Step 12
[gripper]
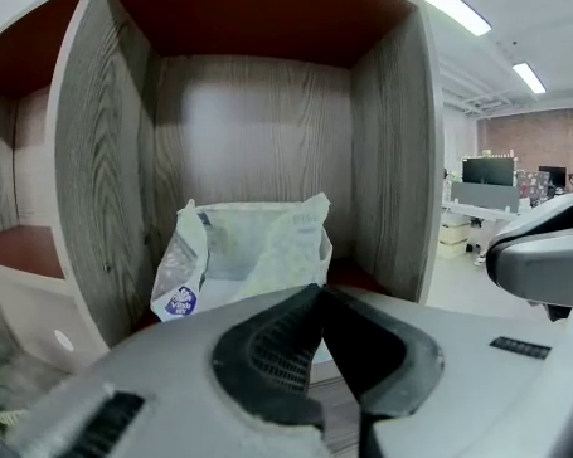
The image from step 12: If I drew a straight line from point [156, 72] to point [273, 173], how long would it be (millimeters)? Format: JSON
{"result_mm": 180}

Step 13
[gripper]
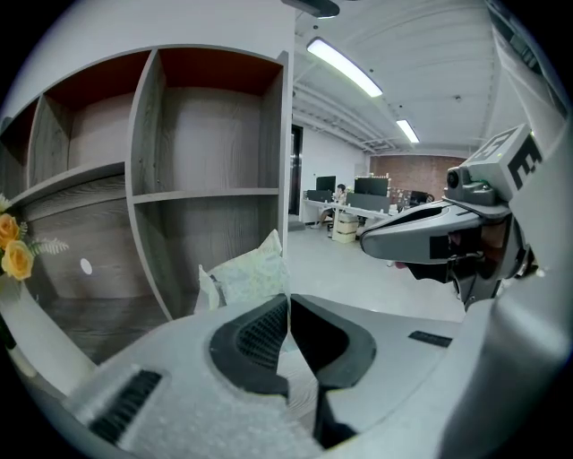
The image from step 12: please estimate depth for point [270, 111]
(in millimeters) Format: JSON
{"result_mm": 190}

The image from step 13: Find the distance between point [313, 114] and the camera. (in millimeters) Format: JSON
{"result_mm": 2553}

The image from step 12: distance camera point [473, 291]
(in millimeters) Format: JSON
{"result_mm": 1278}

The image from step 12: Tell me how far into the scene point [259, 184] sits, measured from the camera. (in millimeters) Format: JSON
{"result_mm": 213}

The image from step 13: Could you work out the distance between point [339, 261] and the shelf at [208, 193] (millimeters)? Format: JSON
{"result_mm": 1985}

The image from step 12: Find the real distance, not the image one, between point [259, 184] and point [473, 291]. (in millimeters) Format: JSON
{"result_mm": 2142}

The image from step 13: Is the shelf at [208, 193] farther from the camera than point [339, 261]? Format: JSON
{"result": false}

